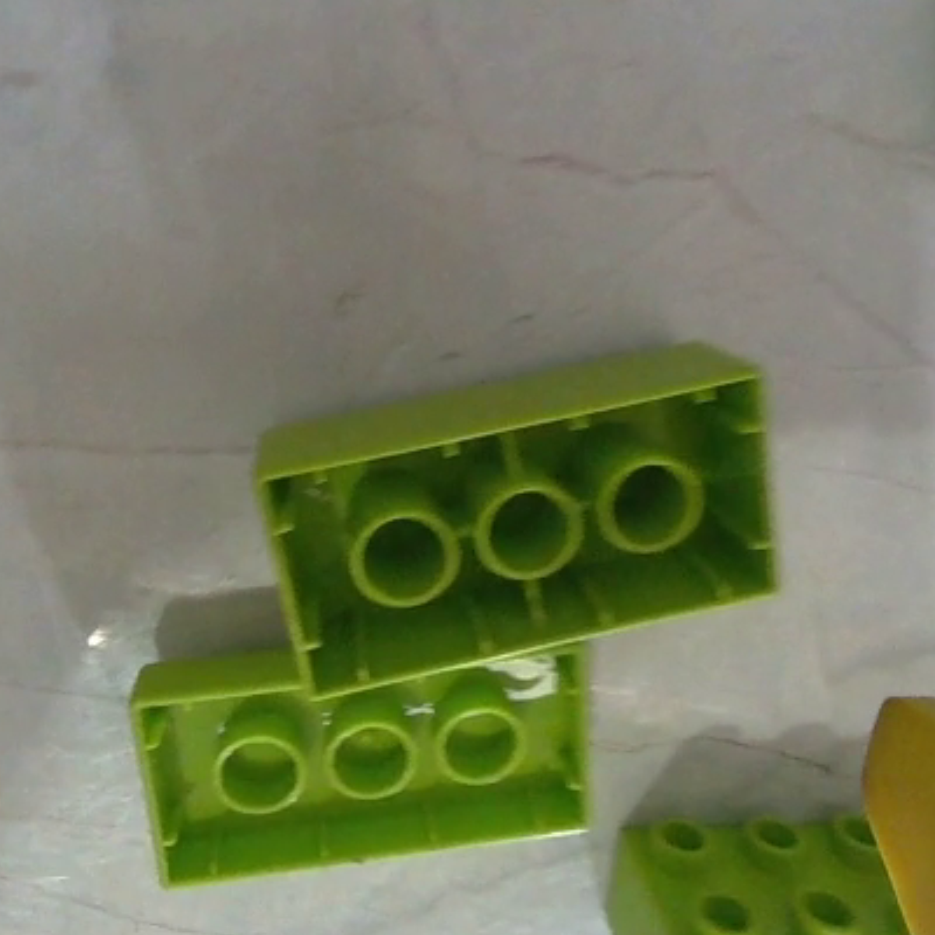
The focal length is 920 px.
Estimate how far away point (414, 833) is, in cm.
13.6
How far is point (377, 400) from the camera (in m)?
0.132
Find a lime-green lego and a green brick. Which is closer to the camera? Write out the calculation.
Lime-green lego: at (485, 522), depth ≈ 11.6 cm
Green brick: at (765, 889), depth ≈ 14.2 cm
Depths: 11.6 < 14.2
Closer to the camera: lime-green lego
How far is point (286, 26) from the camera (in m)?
0.118
